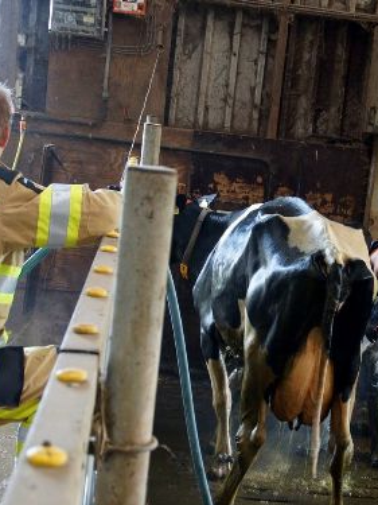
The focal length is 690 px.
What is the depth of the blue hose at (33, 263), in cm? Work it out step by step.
Opposite edges: (46, 247), (20, 275)
Physical size ≈ 17.7 cm
Apparent size = √((46 - 20)² + (275 - 247)²) = 38 px
Distance = focal length × physical size / apparent size = 690 × 17.7 / 38 = 321.4 cm
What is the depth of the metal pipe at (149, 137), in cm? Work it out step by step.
Opposite edges: (153, 116), (149, 165)
Physical size ≈ 26.8 cm
Apparent size = √((153 - 149)² + (165 - 116)²) = 49 px
Distance = focal length × physical size / apparent size = 690 × 26.8 / 49 = 377.4 cm
